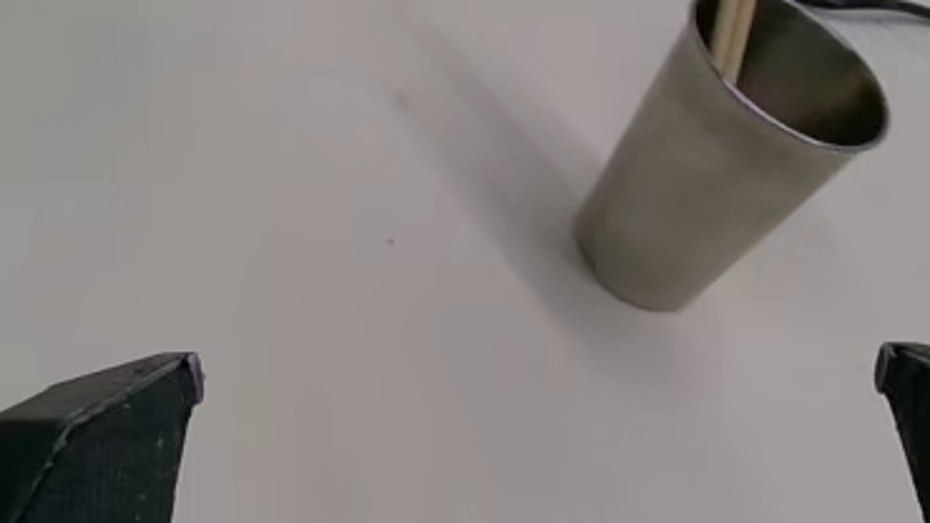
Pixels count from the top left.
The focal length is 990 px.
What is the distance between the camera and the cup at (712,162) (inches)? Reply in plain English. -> The cup at (712,162) appears at a camera distance of 10.0 inches.
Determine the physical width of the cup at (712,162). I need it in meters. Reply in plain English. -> The physical width of the cup at (712,162) comes out to 0.051 meters.
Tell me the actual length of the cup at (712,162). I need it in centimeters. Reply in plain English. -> In real life, the cup at (712,162) is about 9.5 centimeters long.
